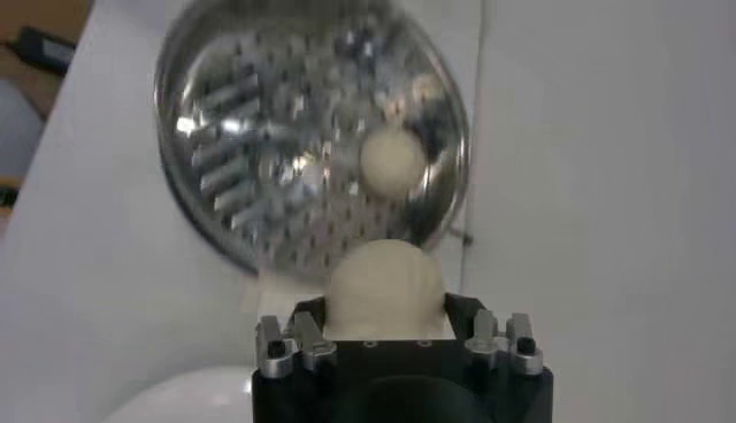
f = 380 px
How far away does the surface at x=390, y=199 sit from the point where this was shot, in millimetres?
424 mm
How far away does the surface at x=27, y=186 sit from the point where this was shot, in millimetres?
415 mm
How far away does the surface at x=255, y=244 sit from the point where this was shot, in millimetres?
363 mm
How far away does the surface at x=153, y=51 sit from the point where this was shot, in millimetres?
495 mm
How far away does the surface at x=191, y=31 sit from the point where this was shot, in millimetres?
320 mm
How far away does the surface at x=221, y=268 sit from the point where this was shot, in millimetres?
481 mm
